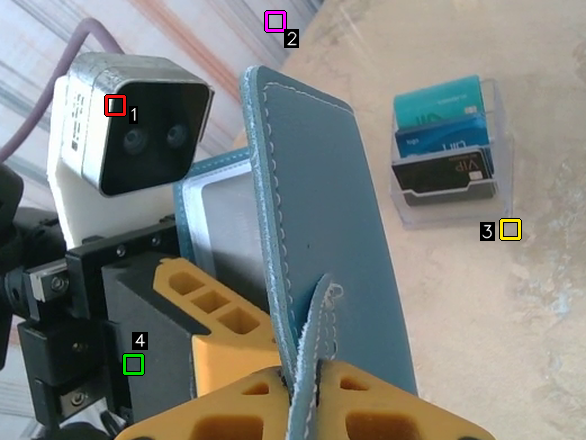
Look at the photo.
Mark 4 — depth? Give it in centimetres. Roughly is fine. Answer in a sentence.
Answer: The camera is 15 cm from mark 4.
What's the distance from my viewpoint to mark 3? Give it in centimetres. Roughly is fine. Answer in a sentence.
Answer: It's about 40 cm away.
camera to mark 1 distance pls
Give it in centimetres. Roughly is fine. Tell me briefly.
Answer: Somewhere near 14 cm.
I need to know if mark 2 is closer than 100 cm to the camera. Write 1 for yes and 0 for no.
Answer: 1
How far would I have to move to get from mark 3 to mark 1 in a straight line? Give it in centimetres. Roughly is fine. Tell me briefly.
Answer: Looks like 36 cm.
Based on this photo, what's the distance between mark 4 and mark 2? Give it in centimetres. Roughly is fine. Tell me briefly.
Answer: Around 76 cm.
